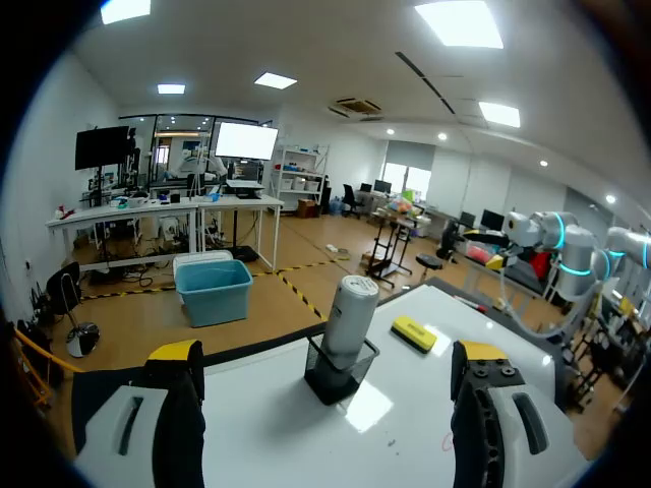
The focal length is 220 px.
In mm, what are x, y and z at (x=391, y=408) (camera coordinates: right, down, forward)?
(98, 253, 271)

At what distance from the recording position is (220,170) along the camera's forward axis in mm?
2470

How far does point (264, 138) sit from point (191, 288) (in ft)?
5.16

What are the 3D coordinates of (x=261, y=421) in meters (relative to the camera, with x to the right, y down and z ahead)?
(-0.095, 0.235, 0.218)

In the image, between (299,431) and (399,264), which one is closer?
(299,431)

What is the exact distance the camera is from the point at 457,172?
4179 millimetres

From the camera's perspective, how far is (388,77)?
2126mm

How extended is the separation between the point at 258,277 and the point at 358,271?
1.19 metres

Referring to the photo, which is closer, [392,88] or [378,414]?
[378,414]

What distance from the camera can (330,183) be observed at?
5.38 m

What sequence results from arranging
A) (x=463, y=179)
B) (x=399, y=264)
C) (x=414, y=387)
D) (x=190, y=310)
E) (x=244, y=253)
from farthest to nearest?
(x=463, y=179) > (x=399, y=264) > (x=244, y=253) > (x=190, y=310) > (x=414, y=387)

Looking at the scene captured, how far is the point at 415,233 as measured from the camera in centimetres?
510.9

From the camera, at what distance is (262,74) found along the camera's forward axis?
93.07 inches

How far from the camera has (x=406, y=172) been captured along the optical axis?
5.12 metres

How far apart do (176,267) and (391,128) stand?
4.95 metres

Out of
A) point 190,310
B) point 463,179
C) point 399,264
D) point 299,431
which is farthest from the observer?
point 463,179

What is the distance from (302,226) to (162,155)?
14.192 feet

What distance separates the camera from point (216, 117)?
13.613ft

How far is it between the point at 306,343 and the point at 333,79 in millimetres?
3521

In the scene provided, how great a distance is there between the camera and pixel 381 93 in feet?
8.85

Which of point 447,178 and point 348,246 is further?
point 447,178

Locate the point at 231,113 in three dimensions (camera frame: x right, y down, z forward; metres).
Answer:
(-2.570, -3.593, 4.298)

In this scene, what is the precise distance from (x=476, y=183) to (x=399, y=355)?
5.04 m
